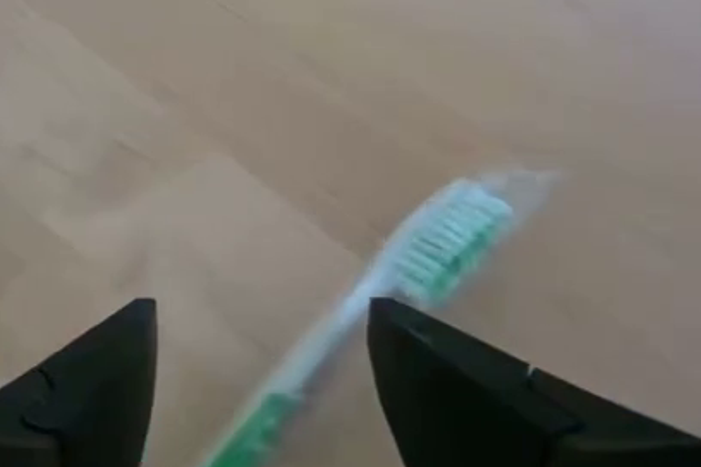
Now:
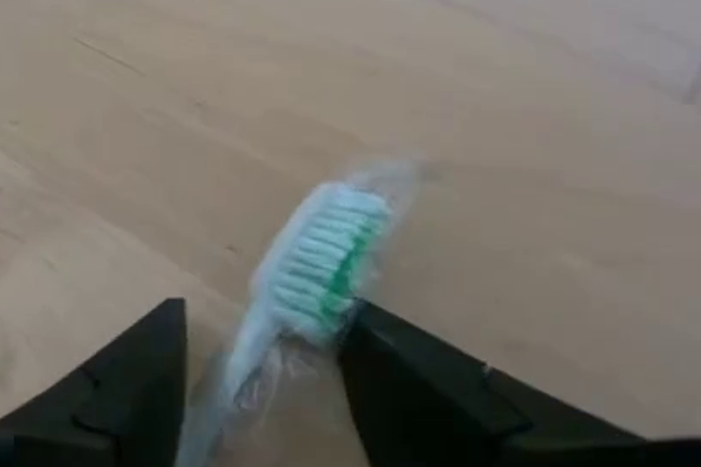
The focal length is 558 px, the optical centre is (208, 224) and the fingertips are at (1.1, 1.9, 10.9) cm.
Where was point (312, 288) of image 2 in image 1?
[431, 264]
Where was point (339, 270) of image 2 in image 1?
[458, 255]
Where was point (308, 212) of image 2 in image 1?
[441, 201]
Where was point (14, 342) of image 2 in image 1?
[156, 251]
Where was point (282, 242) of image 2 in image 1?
[414, 222]
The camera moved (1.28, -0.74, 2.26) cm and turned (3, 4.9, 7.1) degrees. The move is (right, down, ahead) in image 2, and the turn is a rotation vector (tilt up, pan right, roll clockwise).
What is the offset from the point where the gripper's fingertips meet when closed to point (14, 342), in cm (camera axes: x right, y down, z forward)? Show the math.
In image 1: (156, 251)
Lens distortion: small
Without the rotation = (156, 251) rotated by (-3, -4.9, -7.1) degrees = (113, 290)
Disparity in x = 113 - 14 = 99 px
Pixels from centre = 113 - 208 = -95 px
Depth = (focal length × move right - pixels from centre × move ahead) / disparity = (558 × 1.28 - (-95) × 2.26) / 99 = (714.24 - (-214.7)) / 99 = 928.94 / 99 = 9.4 cm
Right of the camera = (x - centre x) × depth / focal length = (14 - 208) × 9.4 / 558 = -3.3 cm
Down from the camera = (y - centre y) × depth / focal length = (342 - 224) × 9.4 / 558 = 2.0 cm
Offset = (right, down, depth) - fingertips = (-3.3, 2.0, 9.4) - (1.1, 1.9, 10.9) = (-4.4, 0.1, -1.5) cm
Would closing now pinch that exact spot? maybe
